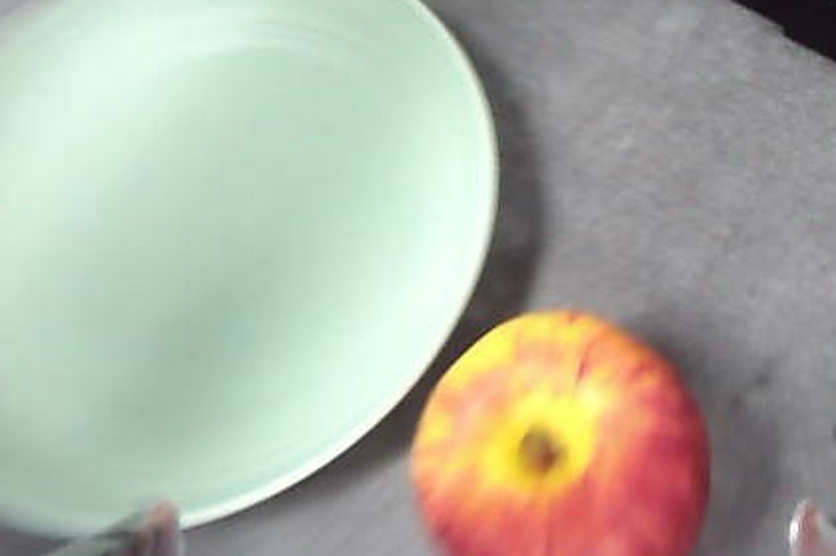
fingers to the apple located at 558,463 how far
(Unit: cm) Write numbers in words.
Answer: Seven centimetres
